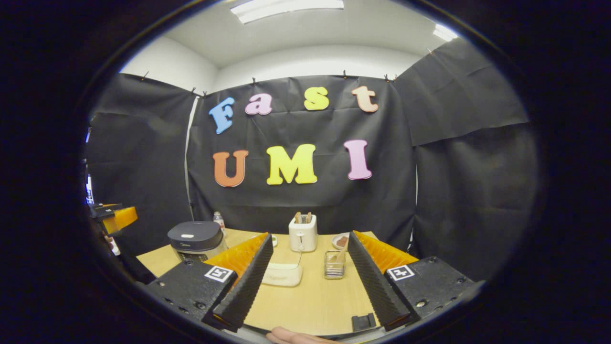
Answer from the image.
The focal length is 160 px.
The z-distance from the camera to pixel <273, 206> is 104.5 centimeters.
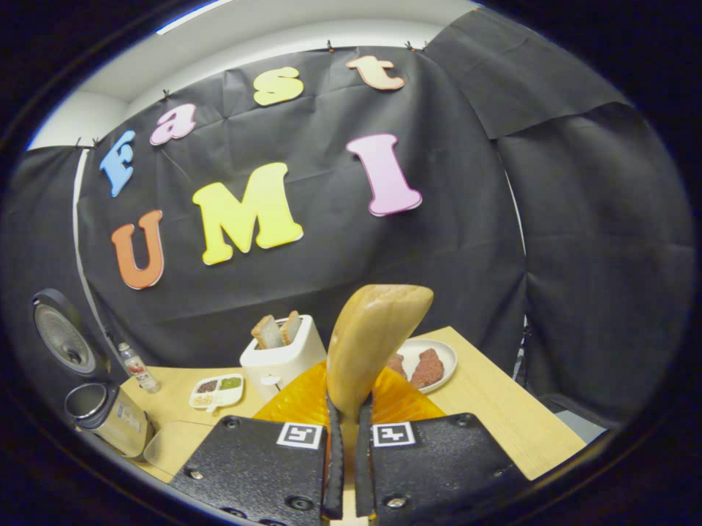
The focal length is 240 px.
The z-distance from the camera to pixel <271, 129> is 67.2 centimeters.
